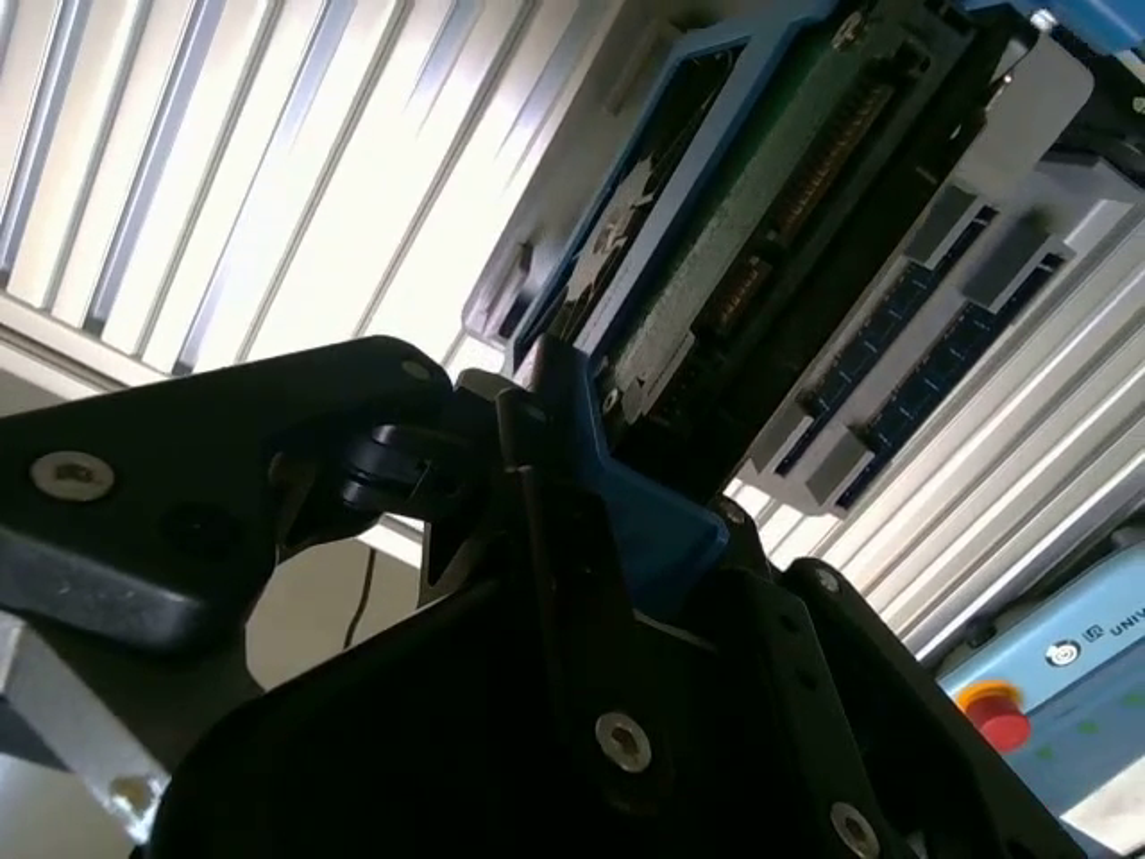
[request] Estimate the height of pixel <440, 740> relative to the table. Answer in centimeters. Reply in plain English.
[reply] Its height is 25.5 centimetres.
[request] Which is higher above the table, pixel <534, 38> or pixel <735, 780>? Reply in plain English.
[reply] It's pixel <735, 780>.
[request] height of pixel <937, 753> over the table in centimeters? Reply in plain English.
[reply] It's 24.1 centimetres up.
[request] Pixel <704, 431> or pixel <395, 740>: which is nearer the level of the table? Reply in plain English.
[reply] It's pixel <704, 431>.
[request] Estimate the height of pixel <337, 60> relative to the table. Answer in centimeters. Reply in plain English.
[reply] Its height is 0.0 centimetres.
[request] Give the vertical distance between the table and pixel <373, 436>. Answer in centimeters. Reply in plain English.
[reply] It's 21.2 centimetres up.
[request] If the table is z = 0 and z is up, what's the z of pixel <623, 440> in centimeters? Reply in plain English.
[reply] It's 19.0 centimetres up.
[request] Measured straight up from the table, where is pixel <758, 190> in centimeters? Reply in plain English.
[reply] Its height is 17.8 centimetres.
